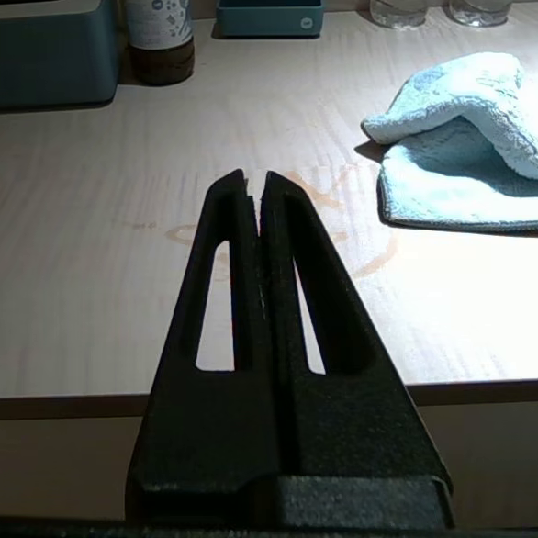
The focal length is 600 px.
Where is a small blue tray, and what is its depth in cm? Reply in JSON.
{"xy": [270, 6], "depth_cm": 67.3}
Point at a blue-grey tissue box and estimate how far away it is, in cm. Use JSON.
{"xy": [17, 39], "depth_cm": 51.6}
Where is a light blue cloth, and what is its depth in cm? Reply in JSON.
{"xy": [475, 176], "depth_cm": 42.0}
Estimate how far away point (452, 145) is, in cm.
42.6
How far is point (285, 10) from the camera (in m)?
0.639
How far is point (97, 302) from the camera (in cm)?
37.0
